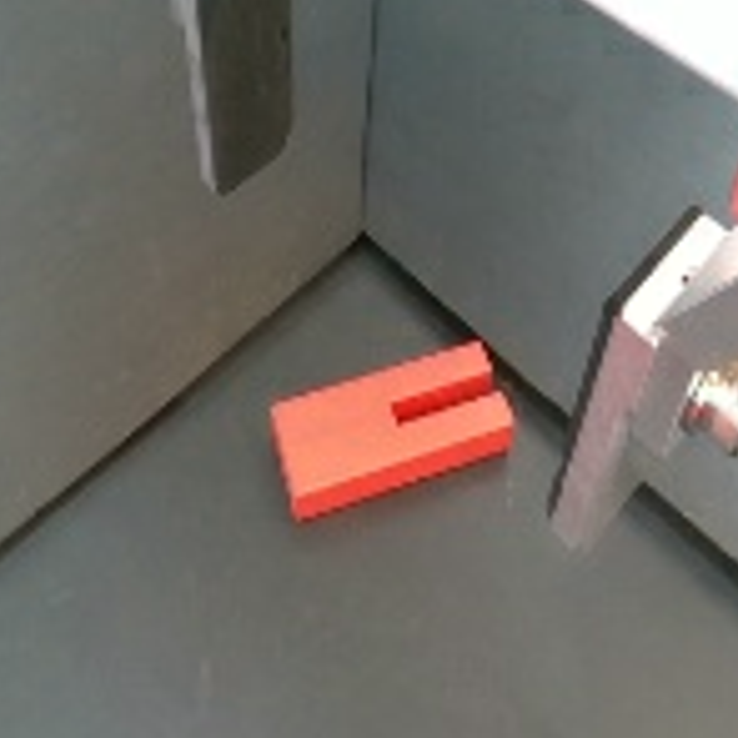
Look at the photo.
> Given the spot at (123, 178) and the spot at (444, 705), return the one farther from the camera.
The spot at (123, 178)
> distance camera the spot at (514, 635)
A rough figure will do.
31cm
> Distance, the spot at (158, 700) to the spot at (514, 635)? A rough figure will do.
14cm
